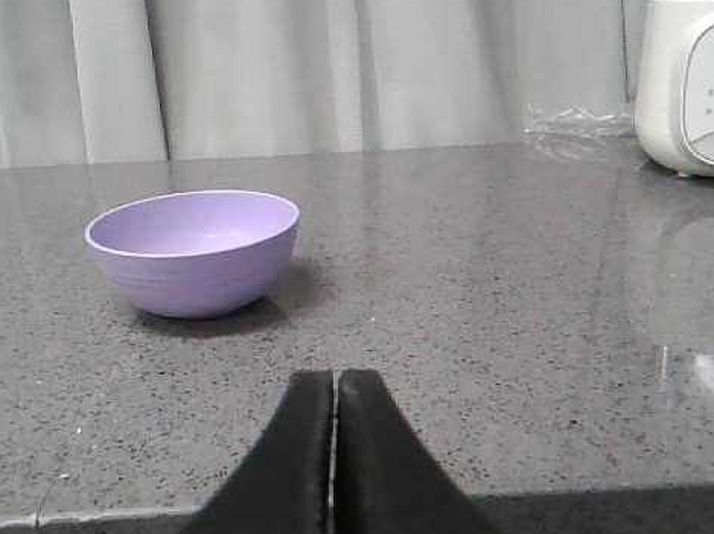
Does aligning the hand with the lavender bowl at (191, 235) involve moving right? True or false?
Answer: False.
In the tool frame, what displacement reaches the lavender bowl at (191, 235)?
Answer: 10.0 cm to the left, 12.1 cm down, 40.1 cm forward.
